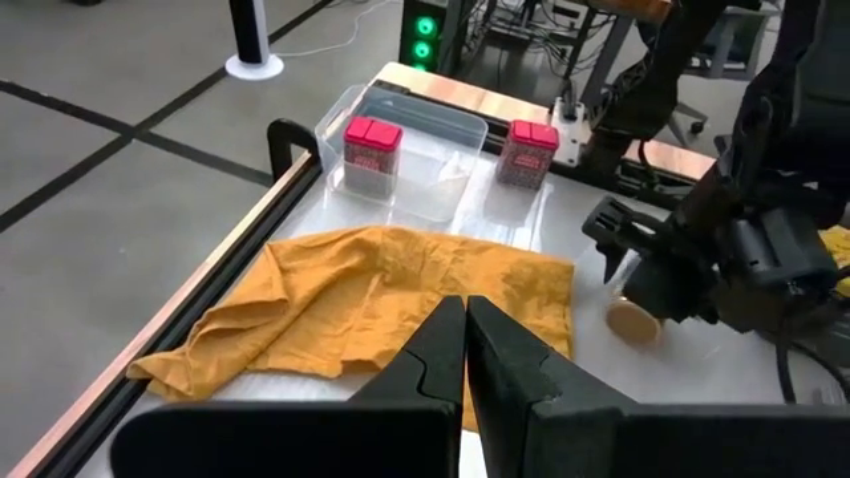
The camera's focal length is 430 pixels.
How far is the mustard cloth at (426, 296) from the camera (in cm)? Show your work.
True size: about 38.7 cm
Opposite edges: (197, 323), (571, 280)
Size in the image = sqrt((571 - 197)^2 + (323 - 280)^2) = 376 px
Distance from the camera = focal length * true size / size in the image = 430 * 38.7 / 376 = 44.3 cm
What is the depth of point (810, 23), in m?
0.290
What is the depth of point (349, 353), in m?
0.379
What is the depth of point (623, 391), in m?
0.432
